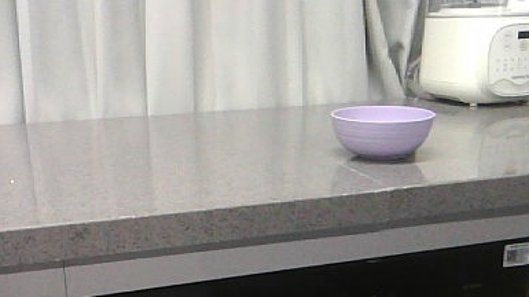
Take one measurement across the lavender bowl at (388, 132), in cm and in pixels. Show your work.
Physical size ~ 11.4 cm
Edges: (335, 132), (428, 132)
Apparent size = 428 - 335 = 93 px
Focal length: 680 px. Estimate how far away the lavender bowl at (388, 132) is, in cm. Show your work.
Distance = focal length * physical size / apparent size = 680 * 11.4 / 93 = 83.4 cm
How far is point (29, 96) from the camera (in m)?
1.245
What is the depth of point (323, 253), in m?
0.782
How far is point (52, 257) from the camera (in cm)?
68.2
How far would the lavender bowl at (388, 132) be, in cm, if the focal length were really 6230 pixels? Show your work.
Distance = focal length * physical size / apparent size = 6230 * 11.4 / 93 = 763.7 cm
